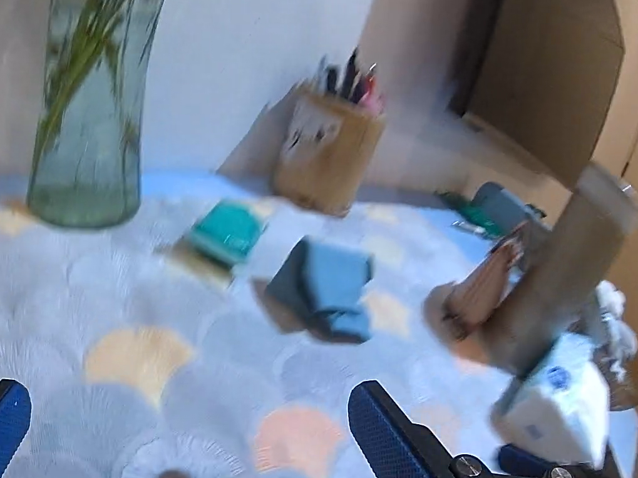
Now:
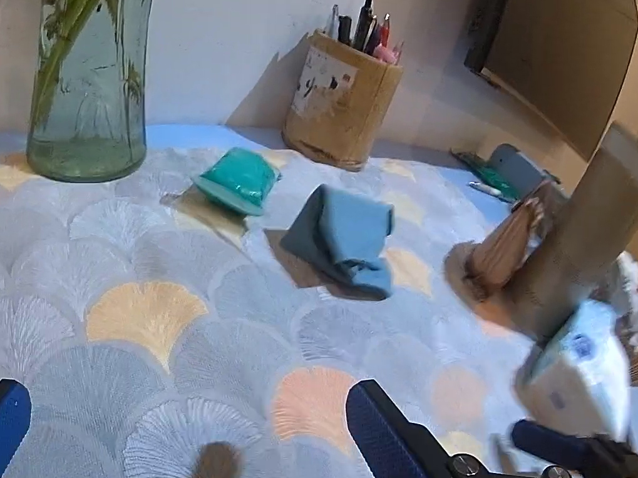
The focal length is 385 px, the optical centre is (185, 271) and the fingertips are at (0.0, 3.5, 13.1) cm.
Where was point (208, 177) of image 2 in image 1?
[198, 228]
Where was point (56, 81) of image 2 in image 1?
[57, 132]
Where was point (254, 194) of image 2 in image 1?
[241, 245]
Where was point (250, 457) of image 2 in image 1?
out of view
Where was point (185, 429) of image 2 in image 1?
[175, 462]
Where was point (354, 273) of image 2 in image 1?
[333, 320]
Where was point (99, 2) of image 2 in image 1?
[100, 57]
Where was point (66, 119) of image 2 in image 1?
[66, 168]
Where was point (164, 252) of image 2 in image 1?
[157, 300]
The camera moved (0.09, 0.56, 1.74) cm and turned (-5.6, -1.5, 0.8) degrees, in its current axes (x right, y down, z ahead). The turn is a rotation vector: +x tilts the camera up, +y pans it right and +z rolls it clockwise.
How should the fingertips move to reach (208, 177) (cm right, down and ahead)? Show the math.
Match in image 1: (198, 228)
Lens distortion: too large to triangulate
Depth by eye ≈ 23.5 cm
Right of the camera ≈ 1.4 cm
Down from the camera ≈ -5.9 cm
From the fingertips = (right, down, depth) - fingertips = (1.4, -5.9, 23.5) - (0.0, 3.5, 13.1) = (1.4, -9.4, 10.4) cm
Would closing now pinch that exact spot? no
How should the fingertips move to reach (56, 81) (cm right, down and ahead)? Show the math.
Match in image 1: (57, 132)
Lens distortion: too large to triangulate
Depth by eye ≈ 22.7 cm
Right of the camera ≈ -8.8 cm
Down from the camera ≈ -12.8 cm
From the fingertips = (right, down, depth) - fingertips = (-8.8, -12.8, 22.7) - (0.0, 3.5, 13.1) = (-8.8, -16.3, 9.6) cm
Would closing now pinch that exact spot? no
